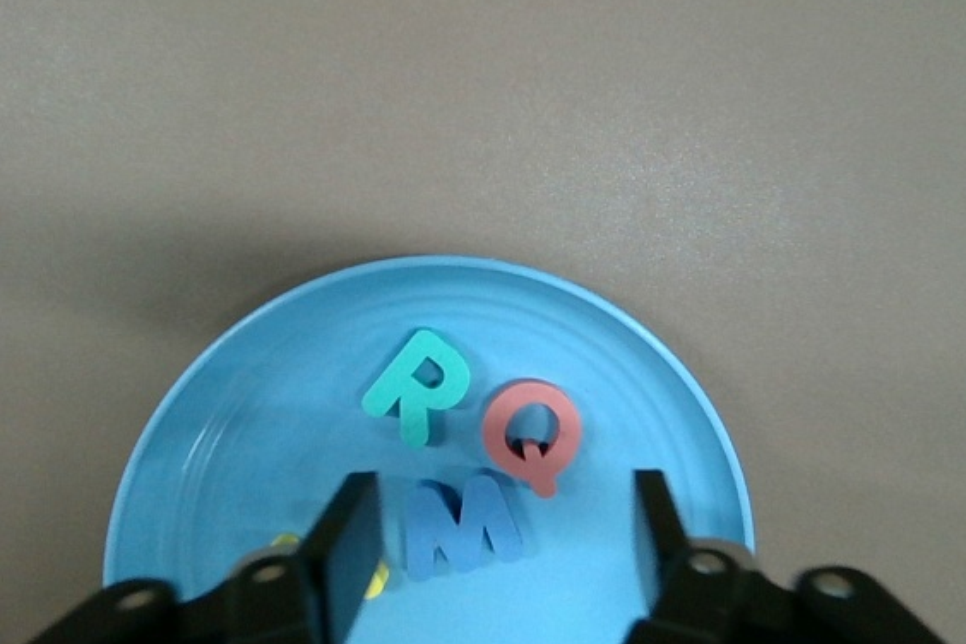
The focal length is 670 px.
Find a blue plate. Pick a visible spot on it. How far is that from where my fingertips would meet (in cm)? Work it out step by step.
Where the fingertips would meet: pixel (506, 497), depth: about 16.4 cm
Blue plate: pixel (256, 437), depth: about 21.0 cm
Ahead = object depth - fingertip depth = 21.0 - 16.4 = 4.6 cm
Right of the fingertips: about -8.3 cm
Down from the fingertips: about -0.2 cm
Distance = sqrt(ahead^2 + right^2 + down^2) = sqrt(4.6^2 + (-8.3)^2 + (-0.2)^2) = 9.5 cm
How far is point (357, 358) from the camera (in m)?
0.21
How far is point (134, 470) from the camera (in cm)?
19.3
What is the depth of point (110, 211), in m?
0.21
